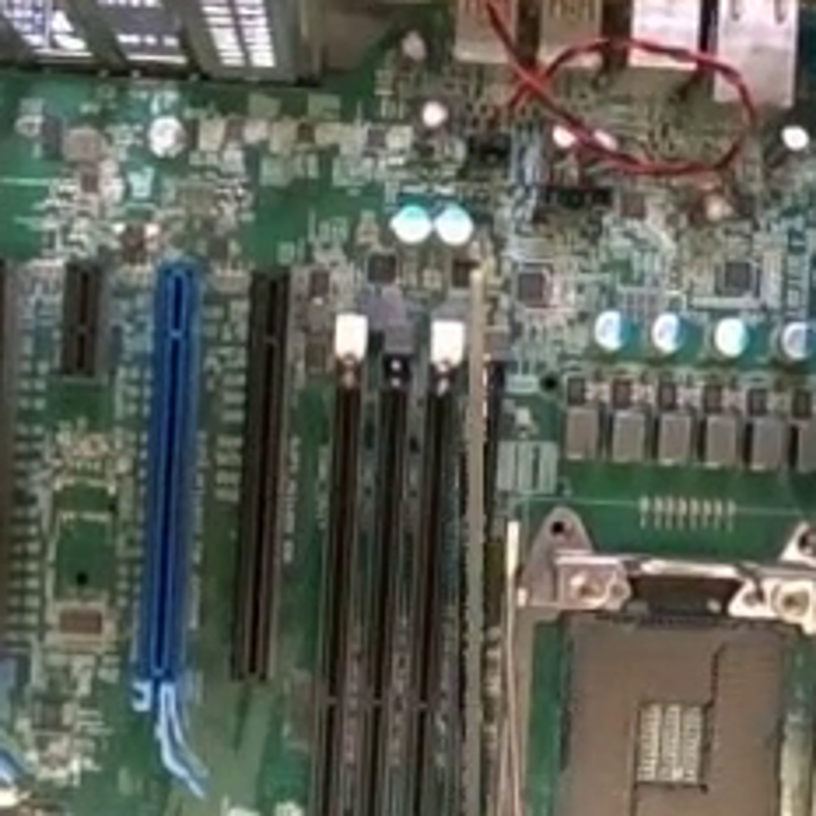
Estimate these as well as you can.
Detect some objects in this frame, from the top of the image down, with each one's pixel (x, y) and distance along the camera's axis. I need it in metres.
- black expansion slot: [85, 285]; 0.297 m
- black memory slot: [267, 362]; 0.300 m
- blue expansion slot: [173, 432]; 0.302 m

